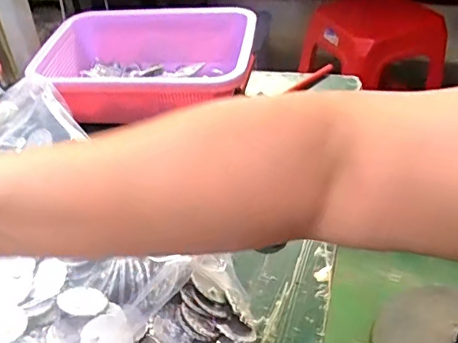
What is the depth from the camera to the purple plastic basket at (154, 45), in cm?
63.3
